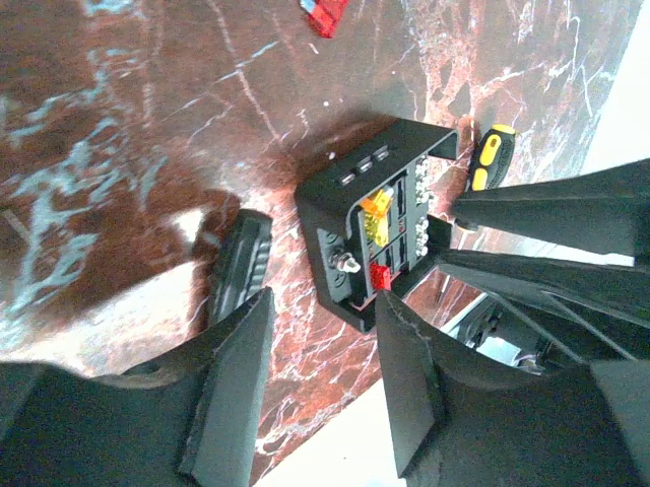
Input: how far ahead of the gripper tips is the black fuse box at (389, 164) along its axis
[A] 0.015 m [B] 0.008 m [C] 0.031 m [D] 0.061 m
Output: [D] 0.061 m
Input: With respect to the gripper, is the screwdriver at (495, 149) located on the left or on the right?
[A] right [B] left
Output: [A] right
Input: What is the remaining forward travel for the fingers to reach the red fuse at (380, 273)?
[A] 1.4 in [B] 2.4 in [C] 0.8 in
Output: [A] 1.4 in
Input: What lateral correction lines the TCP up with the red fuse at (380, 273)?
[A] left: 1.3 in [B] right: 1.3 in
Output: [B] right: 1.3 in
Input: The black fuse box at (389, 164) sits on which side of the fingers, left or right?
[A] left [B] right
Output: [B] right
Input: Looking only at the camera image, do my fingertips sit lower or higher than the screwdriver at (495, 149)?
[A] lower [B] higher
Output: [A] lower
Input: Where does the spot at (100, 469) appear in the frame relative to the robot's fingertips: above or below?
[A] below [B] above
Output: [A] below
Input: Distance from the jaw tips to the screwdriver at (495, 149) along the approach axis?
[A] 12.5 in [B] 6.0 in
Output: [B] 6.0 in
